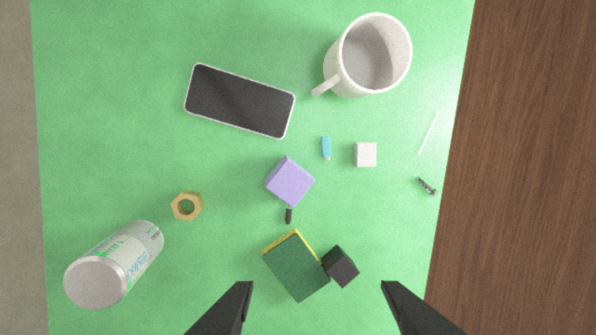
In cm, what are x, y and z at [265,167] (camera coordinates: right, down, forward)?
(-4.9, 0.1, 42.6)

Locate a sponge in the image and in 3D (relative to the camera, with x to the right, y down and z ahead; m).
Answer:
(295, 265), at (-0.004, 0.153, 0.431)

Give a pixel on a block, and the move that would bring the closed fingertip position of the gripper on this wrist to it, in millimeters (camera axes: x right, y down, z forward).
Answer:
[289,181], offset (-22, -40, 240)

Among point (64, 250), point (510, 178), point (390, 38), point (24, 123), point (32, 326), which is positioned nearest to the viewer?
point (390, 38)

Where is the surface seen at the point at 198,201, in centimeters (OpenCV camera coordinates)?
(-14.5, 5.0, 40.4)

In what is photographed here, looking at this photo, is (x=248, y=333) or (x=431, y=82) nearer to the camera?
(x=431, y=82)

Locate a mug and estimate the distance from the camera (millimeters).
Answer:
(367,58), 413 millimeters

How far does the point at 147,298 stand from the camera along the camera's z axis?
439 millimetres

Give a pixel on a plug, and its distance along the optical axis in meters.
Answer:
[288, 215], 0.433 meters

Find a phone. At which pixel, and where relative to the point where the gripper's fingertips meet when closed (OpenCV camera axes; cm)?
[238, 101], offset (-9.5, -15.4, 25.5)

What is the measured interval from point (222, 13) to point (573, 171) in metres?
1.95

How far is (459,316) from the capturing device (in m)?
1.56

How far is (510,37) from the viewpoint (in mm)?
1330

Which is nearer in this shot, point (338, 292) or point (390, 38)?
point (390, 38)

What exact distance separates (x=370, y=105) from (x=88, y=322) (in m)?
0.56

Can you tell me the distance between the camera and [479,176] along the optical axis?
1.43 meters

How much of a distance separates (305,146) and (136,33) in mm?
280

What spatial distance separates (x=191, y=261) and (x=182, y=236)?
4.4cm

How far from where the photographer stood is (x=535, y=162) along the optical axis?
4.777ft

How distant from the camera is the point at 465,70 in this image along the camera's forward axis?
1.33 m

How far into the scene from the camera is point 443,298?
5.016ft

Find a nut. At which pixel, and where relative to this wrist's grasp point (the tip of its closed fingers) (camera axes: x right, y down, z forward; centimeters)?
[182, 210], offset (-18.2, 0.4, 26.9)

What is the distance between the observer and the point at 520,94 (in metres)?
1.38
